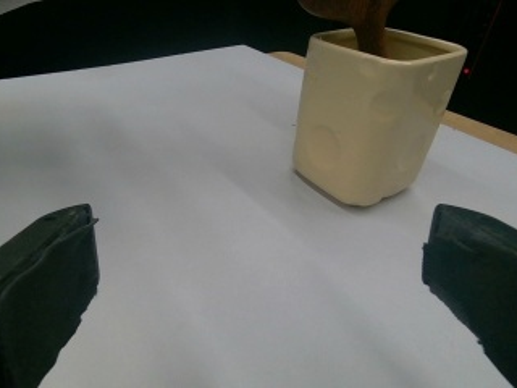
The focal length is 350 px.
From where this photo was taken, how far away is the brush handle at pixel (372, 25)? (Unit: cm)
approximately 23.1 centimetres

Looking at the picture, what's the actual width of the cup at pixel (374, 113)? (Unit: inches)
approximately 3.9 inches

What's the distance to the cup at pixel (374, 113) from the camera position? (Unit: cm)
approximately 21.4 centimetres

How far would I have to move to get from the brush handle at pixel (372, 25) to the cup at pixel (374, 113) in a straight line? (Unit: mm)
approximately 66 millimetres

